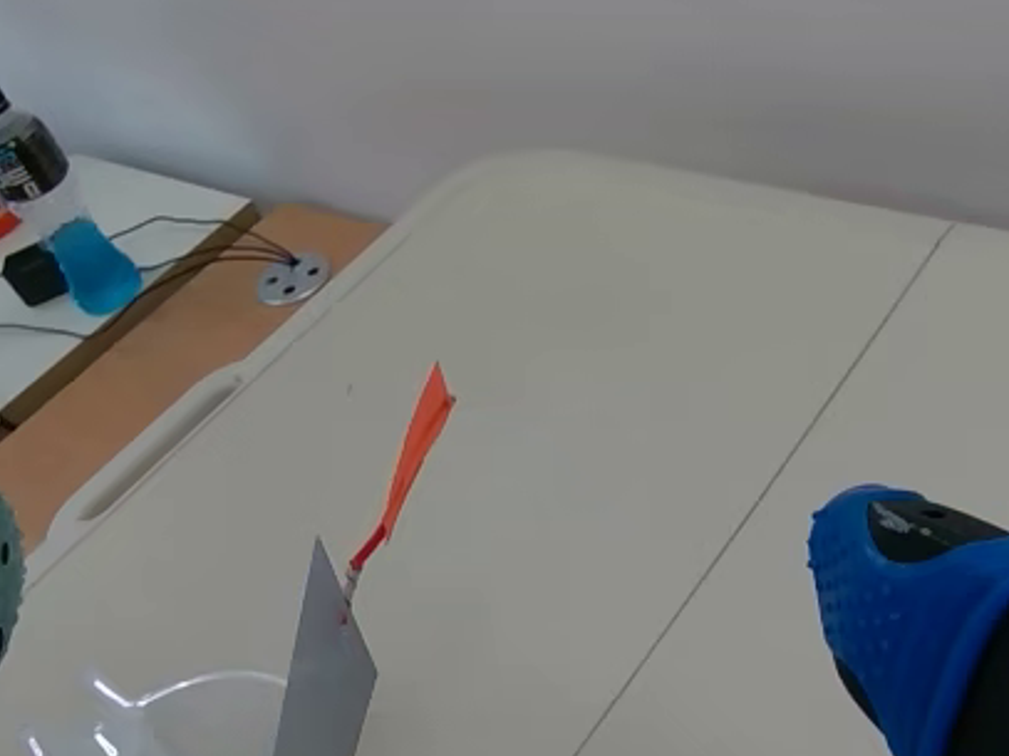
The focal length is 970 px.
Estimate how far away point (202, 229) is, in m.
1.044
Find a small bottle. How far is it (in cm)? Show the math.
Pixel: (13, 147)
Opposite edges: (20, 216), (72, 179)
Size in the image = √((72 − 20)² + (216 − 179)²) = 64 px
Actual size ≈ 6.0 cm
Depth = focal length × actual size ÷ size in the image = 970 × 6.0 ÷ 64 = 90.9 cm
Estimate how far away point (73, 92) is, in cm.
118.1
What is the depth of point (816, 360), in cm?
40.1
